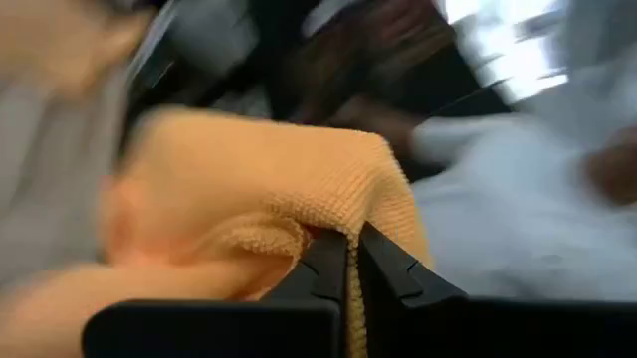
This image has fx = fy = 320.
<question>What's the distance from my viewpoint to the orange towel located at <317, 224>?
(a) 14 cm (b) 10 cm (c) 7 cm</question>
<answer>(b) 10 cm</answer>
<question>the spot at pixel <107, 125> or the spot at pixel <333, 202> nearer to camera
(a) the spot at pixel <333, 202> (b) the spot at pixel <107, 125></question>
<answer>(a) the spot at pixel <333, 202></answer>
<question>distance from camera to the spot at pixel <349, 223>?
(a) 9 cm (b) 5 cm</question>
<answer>(a) 9 cm</answer>
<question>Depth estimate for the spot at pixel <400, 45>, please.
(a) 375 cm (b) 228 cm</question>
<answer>(b) 228 cm</answer>
